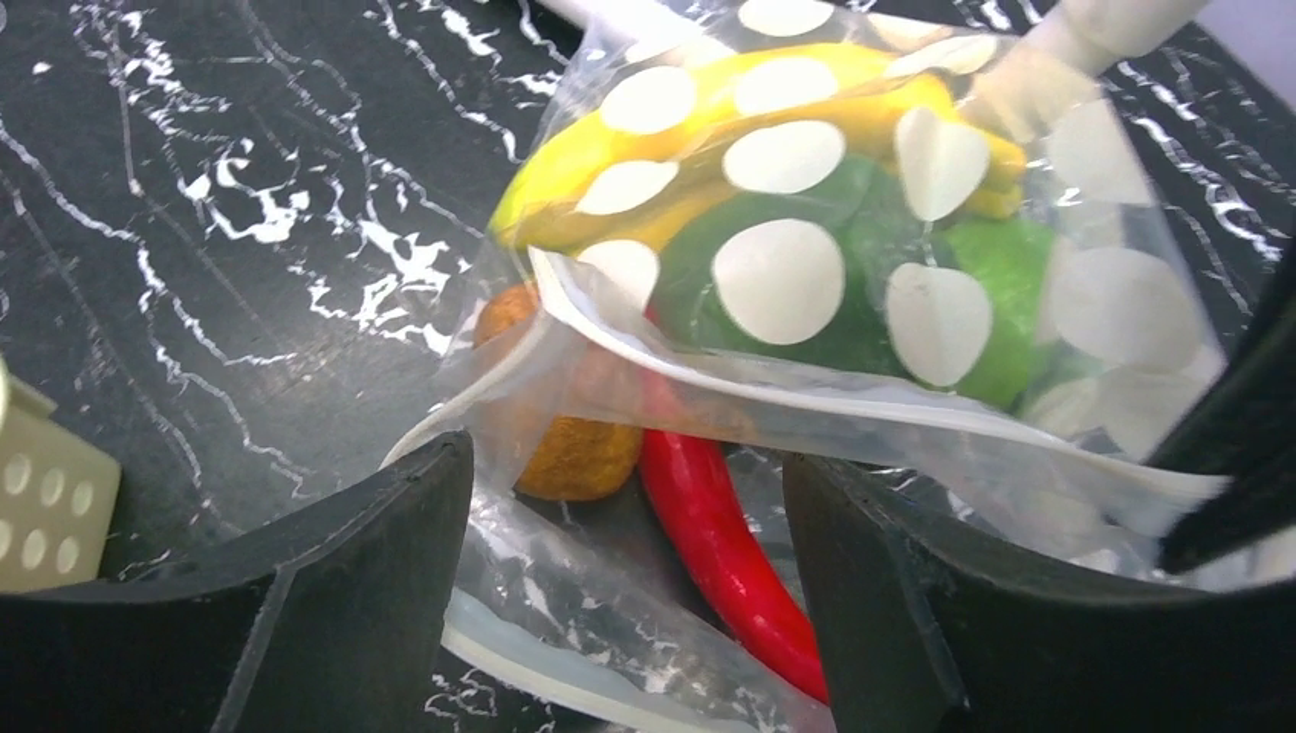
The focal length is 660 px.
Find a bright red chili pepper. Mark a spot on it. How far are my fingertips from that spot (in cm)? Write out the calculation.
Where the fingertips would meet: at (625, 451), depth ≈ 14.9 cm
Bright red chili pepper: at (682, 461), depth ≈ 20.6 cm
Forward = object depth − fingertip depth = 20.6 − 14.9 = 5.7 cm
Right of the fingertips ≈ 1.7 cm
Down from the fingertips ≈ 1.0 cm
Distance = √(forward² + right² + down²) = √(5.7² + 1.7² + 1.0²) = 6.0 cm
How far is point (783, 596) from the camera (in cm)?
19.3
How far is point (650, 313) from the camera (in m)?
0.14
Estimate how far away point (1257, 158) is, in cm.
38.2
